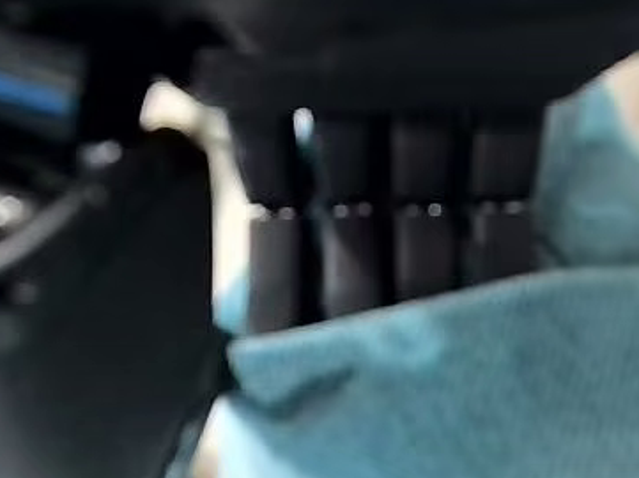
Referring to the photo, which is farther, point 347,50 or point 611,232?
point 611,232

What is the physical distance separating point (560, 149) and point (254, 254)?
68 mm

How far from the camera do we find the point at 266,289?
4.34 inches

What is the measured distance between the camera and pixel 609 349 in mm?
88

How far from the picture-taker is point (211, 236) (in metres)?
0.080

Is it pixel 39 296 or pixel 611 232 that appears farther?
pixel 611 232

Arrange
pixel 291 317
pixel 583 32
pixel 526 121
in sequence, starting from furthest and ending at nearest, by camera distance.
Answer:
1. pixel 291 317
2. pixel 526 121
3. pixel 583 32

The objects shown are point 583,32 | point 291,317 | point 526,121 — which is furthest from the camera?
point 291,317

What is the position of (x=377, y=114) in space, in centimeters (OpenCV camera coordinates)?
(1.1, -2.4, 10.2)

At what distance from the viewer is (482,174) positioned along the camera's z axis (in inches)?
3.63

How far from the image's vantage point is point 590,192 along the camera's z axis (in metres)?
0.099

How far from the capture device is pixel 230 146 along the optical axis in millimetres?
115

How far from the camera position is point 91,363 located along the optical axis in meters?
0.070

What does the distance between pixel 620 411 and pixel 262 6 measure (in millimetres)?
85

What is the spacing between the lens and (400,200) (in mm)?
102

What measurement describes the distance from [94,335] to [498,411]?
64 mm

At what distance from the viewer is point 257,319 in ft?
0.360

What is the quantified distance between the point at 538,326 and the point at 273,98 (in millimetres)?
59

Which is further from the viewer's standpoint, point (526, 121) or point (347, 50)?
point (526, 121)

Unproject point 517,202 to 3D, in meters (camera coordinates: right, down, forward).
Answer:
(0.037, -0.007, 0.094)

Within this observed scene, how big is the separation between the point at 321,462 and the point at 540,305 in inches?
1.88

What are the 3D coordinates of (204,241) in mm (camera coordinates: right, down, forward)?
(-16, 0, 79)
